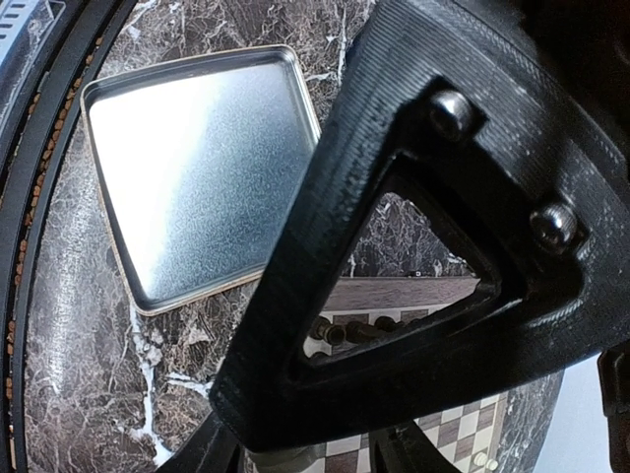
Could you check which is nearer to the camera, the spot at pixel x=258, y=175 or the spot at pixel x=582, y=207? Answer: spot at pixel x=582, y=207
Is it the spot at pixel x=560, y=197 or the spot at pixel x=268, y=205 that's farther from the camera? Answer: spot at pixel x=268, y=205
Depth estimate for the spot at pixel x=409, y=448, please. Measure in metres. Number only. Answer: 0.062
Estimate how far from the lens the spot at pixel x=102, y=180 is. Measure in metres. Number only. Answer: 0.198
